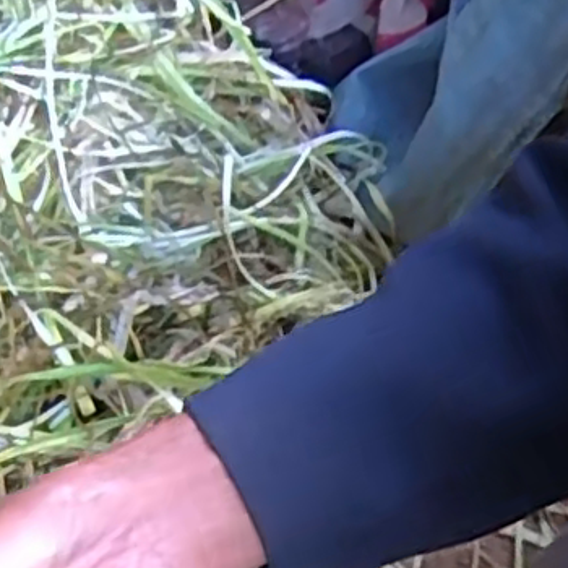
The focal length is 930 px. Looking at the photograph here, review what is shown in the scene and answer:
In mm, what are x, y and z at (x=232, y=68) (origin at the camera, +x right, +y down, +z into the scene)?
(-42, -178, 759)

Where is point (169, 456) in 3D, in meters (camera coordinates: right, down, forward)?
(-0.037, 0.056, 0.309)

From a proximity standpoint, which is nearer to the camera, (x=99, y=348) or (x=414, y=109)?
(x=99, y=348)

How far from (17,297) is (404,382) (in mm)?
412

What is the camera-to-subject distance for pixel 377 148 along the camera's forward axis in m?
0.808

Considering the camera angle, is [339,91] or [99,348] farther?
[339,91]

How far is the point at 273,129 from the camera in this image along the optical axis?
2.573ft

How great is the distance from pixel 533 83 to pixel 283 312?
252 mm

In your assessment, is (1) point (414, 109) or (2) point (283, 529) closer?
(2) point (283, 529)

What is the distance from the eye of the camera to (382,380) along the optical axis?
342 mm

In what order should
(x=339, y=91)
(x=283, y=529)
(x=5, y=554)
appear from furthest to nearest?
(x=339, y=91) > (x=283, y=529) > (x=5, y=554)

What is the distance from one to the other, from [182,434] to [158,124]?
1.602ft

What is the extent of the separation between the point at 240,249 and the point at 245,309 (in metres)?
0.048

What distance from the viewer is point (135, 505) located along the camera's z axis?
0.297 metres

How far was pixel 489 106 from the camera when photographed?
2.046 ft

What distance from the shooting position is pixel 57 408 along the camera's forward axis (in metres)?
0.674

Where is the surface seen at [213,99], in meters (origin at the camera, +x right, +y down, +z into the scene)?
(-0.059, -0.154, 0.770)

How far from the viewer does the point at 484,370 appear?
1.114ft

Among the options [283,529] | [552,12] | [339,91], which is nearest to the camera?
[283,529]

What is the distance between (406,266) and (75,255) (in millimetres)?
366

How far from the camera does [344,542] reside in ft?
1.096

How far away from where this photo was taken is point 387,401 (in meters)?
0.337

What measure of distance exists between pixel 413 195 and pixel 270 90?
0.149 m
